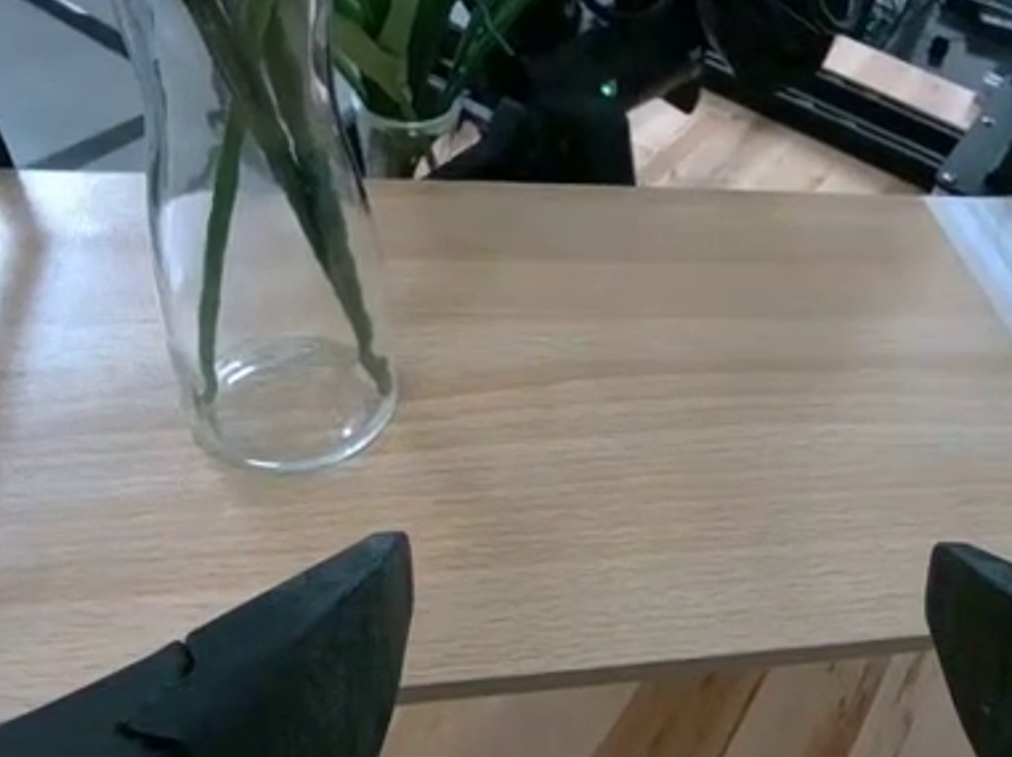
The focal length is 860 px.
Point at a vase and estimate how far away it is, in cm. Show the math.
Pixel: (266, 258)
Endpoints: (148, 219), (360, 182)
Apparent size = √((360 - 148)² + (219 - 182)²) = 215 px
Physical size ≈ 4.8 cm
Depth = focal length · physical size / apparent size = 860 · 4.8 / 215 = 19.2 cm
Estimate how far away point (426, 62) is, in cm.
34.8
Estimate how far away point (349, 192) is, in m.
0.201
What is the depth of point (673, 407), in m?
0.270
